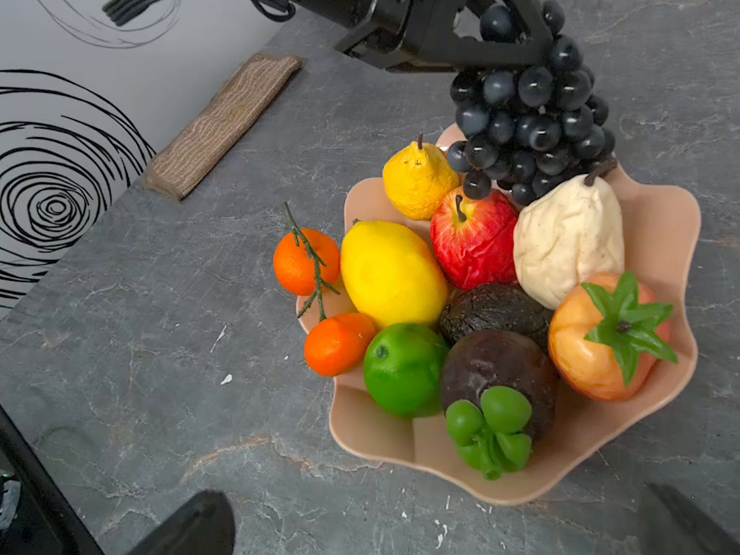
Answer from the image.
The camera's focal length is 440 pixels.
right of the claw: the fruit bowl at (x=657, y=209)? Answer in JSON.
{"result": true}
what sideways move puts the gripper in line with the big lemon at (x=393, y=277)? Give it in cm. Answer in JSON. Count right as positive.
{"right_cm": -2}
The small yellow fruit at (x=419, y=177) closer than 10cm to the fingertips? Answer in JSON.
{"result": false}
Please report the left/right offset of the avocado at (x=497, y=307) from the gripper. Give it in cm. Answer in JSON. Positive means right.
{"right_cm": 4}
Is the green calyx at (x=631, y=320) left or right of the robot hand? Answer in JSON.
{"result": "right"}
